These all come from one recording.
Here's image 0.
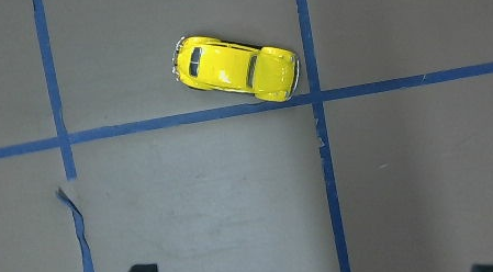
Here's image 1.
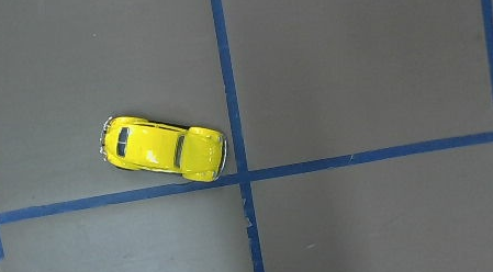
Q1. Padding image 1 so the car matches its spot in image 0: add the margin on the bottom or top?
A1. Bottom

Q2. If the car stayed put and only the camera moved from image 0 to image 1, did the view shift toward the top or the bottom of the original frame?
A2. The top

